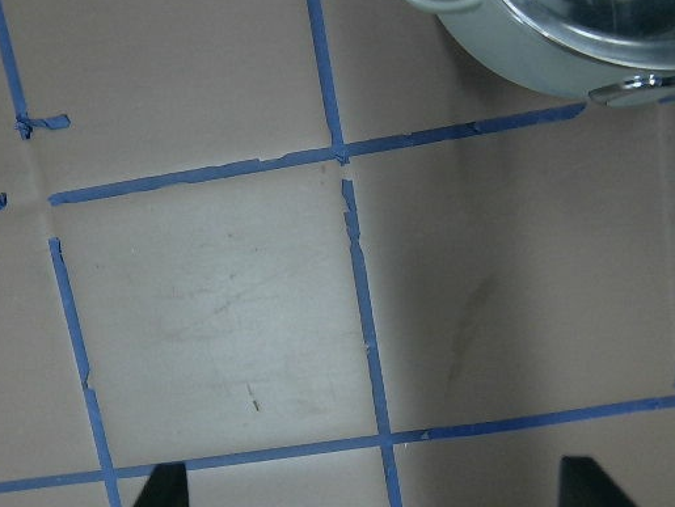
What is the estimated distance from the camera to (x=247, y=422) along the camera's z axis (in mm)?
509

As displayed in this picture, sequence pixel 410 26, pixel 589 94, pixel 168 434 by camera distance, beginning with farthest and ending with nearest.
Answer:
pixel 168 434 > pixel 410 26 > pixel 589 94

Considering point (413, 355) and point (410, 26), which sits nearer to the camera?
point (410, 26)

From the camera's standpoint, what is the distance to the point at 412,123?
46.2 centimetres

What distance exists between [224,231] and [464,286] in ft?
0.640

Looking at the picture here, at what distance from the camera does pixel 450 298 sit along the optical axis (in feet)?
1.586

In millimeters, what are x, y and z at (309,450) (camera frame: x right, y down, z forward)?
(-23, 166, 510)

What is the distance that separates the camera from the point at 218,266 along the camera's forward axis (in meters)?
0.486

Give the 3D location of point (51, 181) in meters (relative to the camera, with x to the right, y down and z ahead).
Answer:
(-0.228, -0.058, 0.479)

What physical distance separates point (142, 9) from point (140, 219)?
15.9 cm

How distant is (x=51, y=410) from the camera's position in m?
0.513

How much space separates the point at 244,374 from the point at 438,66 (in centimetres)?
28.8

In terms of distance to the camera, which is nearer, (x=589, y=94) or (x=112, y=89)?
(x=589, y=94)

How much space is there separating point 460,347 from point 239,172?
0.739ft

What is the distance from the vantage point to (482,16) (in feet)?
1.103

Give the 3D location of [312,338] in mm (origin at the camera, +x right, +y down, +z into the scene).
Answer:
(-20, 69, 494)

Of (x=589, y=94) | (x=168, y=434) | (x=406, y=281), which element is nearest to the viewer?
(x=589, y=94)

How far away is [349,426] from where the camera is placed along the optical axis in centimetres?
50.6

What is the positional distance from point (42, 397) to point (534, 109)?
464mm

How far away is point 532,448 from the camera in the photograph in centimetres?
50.2

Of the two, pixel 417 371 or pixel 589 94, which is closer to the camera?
pixel 589 94

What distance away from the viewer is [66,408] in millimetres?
513

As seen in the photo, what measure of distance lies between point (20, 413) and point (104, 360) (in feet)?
0.300
